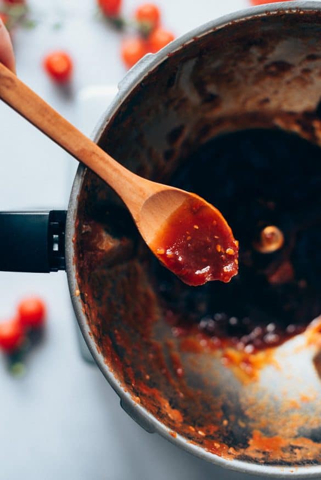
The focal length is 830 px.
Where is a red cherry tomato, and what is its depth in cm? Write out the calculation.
Position in the image: (58, 66)
Edges: (52, 52), (66, 81)
Size in pixels = √((66 − 52)² + (81 − 52)²) = 32 px
Physical size ≈ 2.7 cm
Distance = focal length × physical size / size in pixels = 830 × 2.7 / 32 = 70.0 cm
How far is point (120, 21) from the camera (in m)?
0.697
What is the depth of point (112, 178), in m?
0.531
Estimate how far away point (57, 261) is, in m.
0.533
